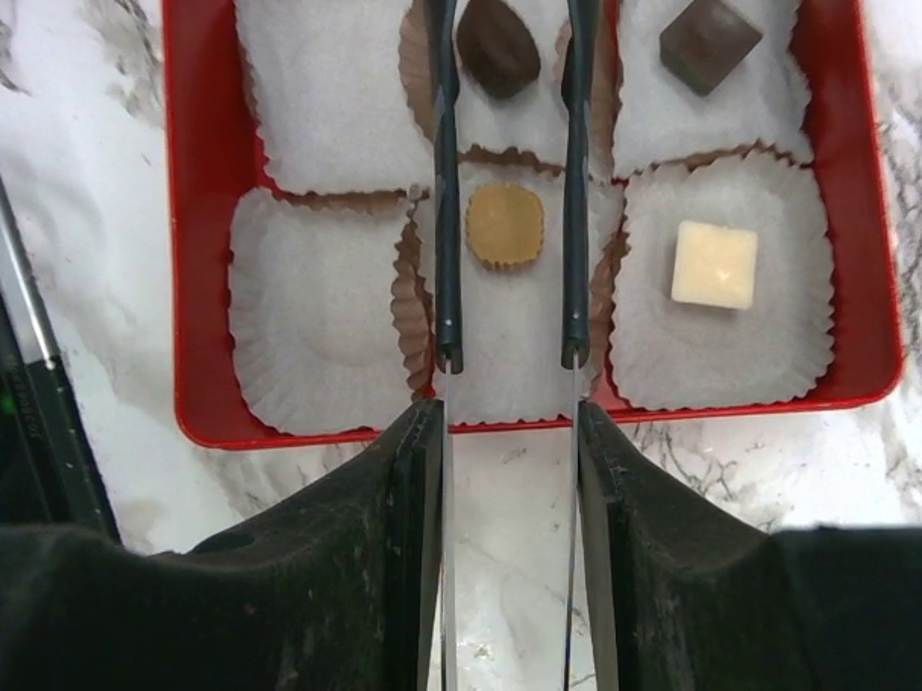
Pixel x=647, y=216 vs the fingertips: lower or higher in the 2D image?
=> higher
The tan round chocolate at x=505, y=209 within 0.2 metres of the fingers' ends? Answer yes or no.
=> yes
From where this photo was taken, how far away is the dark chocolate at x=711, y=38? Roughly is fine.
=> 0.22 metres
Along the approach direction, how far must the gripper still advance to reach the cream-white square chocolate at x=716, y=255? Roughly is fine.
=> 0.08 metres
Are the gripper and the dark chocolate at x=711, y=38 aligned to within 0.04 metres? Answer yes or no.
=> no
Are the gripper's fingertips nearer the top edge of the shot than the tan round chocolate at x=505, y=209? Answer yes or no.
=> no
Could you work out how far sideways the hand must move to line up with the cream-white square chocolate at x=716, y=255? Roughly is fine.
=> 0.07 metres right
